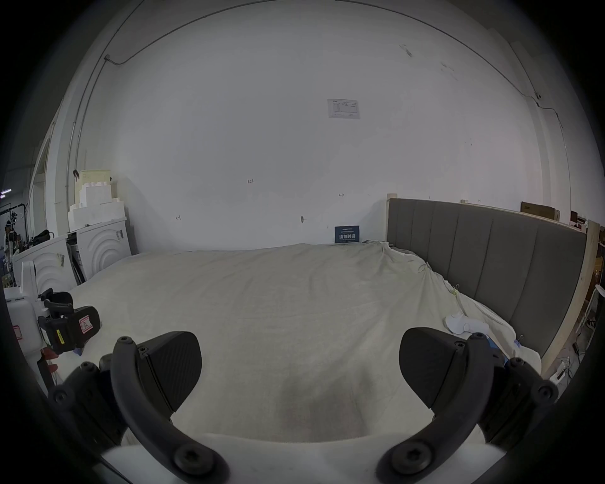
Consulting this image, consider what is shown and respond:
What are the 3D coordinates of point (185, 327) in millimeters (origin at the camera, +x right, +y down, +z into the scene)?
(-335, 243, 404)

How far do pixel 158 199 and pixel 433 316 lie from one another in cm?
182.9

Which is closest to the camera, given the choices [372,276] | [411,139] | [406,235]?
[372,276]

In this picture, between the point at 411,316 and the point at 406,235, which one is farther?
the point at 406,235

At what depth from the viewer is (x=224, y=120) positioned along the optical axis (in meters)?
1.013

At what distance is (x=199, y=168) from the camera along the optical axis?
1.100 meters

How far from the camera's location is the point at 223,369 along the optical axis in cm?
29.5

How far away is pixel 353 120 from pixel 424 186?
72.9cm

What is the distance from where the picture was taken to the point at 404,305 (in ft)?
1.491

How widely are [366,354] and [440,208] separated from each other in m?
0.608

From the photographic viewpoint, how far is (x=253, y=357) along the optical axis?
0.337 meters

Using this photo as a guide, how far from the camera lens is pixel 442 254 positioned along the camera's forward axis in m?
0.553

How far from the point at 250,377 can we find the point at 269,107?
141.0 centimetres

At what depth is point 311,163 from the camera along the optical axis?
1112mm

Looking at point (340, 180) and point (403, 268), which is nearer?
point (403, 268)

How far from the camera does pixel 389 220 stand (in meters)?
1.061

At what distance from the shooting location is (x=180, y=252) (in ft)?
3.747

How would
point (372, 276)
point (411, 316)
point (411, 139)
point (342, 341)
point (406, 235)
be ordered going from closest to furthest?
point (342, 341) < point (411, 316) < point (372, 276) < point (406, 235) < point (411, 139)

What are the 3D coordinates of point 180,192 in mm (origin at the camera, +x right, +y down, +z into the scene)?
(-943, -383, 1141)

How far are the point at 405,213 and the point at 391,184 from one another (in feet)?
1.252

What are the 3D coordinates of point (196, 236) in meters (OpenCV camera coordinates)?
(-0.820, -0.043, 1.225)

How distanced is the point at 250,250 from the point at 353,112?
1.196 metres

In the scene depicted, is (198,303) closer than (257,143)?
Yes
